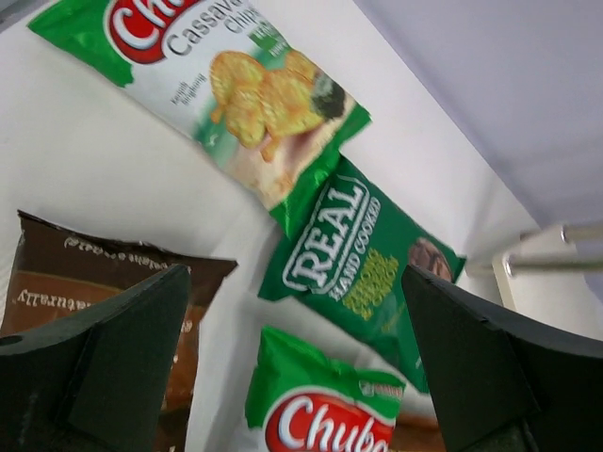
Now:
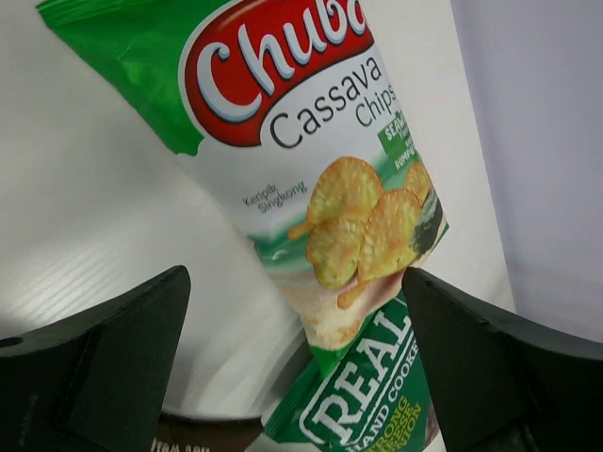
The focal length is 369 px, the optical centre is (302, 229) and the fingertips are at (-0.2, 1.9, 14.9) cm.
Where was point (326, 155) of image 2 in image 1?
[210, 52]
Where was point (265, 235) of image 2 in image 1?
[196, 123]
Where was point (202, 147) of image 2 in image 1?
[133, 73]
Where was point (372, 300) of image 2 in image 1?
[292, 153]
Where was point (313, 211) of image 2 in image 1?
[218, 94]
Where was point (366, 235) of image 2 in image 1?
[262, 101]
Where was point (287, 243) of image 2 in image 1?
[215, 127]
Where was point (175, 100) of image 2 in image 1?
[108, 47]
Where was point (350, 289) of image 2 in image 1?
[267, 144]
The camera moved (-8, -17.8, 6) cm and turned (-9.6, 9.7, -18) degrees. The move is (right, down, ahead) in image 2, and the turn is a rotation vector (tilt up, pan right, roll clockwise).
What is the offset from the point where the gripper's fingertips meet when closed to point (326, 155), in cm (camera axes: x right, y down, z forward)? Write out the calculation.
Same point in image 1: (210, 52)
Lens distortion: small
With the camera's turn undone = (210, 52) rotated by (9.6, -9.7, 18) degrees = (208, -77)
Shift in y = -77 - 155 = -232 px
Pixels from centre = -77 - 229 = -306 px
Depth = (focal length * move down - pixels from centre * move ahead) / shift = (369 * (-17.8) - (-306) * 6) / (-232) = (-6568.2 - (-1836)) / (-232) = -4732.2 / (-232) = 20.4 cm
Right of the camera = (x - centre x) * depth / focal length = (326 - 302) * 20.4 / 369 = 1.3 cm
Down from the camera = (y - centre y) * depth / focal length = (155 - 229) * 20.4 / 369 = -4.1 cm
Offset = (right, down, depth) - fingertips = (1.3, -4.1, 20.4) - (-0.2, 1.9, 14.9) = (1.5, -6.0, 5.5) cm
Would the fingertips close on that exact spot? no
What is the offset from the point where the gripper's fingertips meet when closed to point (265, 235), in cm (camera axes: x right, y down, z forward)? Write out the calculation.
Same point in image 1: (196, 123)
Lens distortion: small
With the camera's turn undone = (196, 123) rotated by (9.6, -9.7, 18) degrees = (169, 1)
Shift in y = 1 - 235 = -234 px
Pixels from centre = 1 - 229 = -228 px
Depth = (focal length * move down - pixels from centre * move ahead) / shift = (369 * (-17.8) - (-228) * 6) / (-234) = (-6568.2 - (-1368)) / (-234) = -5200.2 / (-234) = 22.2 cm
Right of the camera = (x - centre x) * depth / focal length = (265 - 302) * 22.2 / 369 = -2.2 cm
Down from the camera = (y - centre y) * depth / focal length = (235 - 229) * 22.2 / 369 = 0.4 cm
Offset = (right, down, depth) - fingertips = (-2.2, 0.4, 22.2) - (-0.2, 1.9, 14.9) = (-2.0, -1.5, 7.3) cm
Would the fingertips close on that exact spot? no
